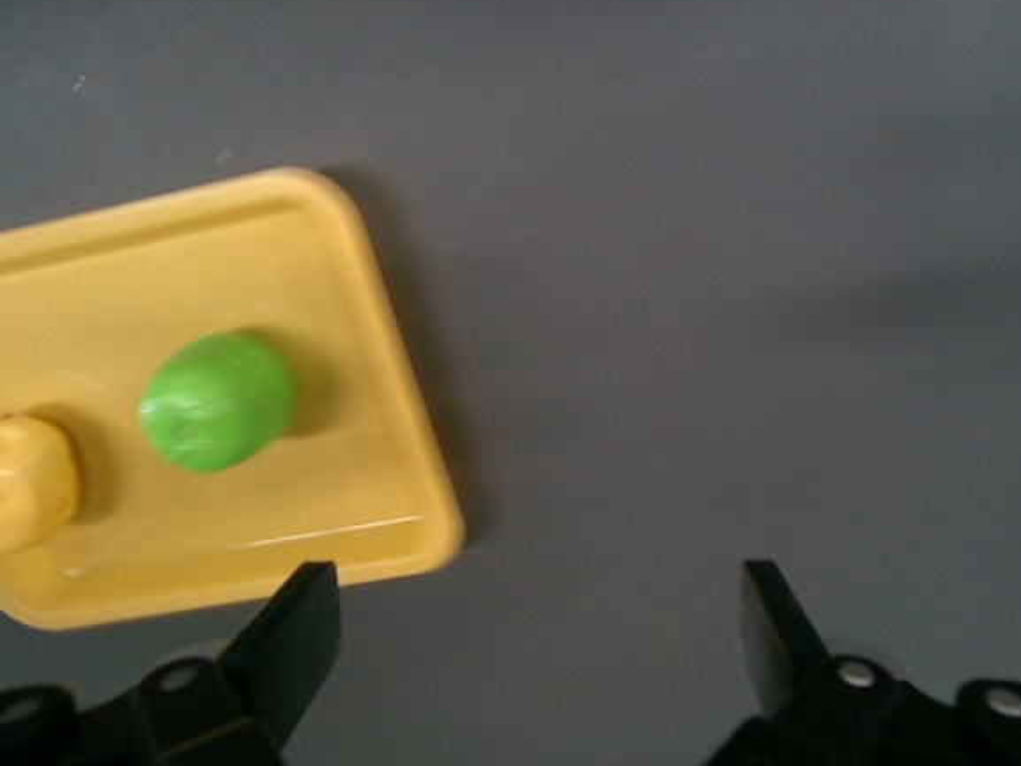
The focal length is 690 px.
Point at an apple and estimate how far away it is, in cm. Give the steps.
Pixel: (38, 460)
Edge pixels: (39, 420), (39, 542)
Apparent size = 542 − 420 = 122 px
Physical size ≈ 7.3 cm
Distance from the camera = focal length × physical size / apparent size = 690 × 7.3 / 122 = 41.3 cm
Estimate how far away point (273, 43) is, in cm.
35.2
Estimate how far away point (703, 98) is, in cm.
35.9
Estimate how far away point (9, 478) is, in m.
0.39
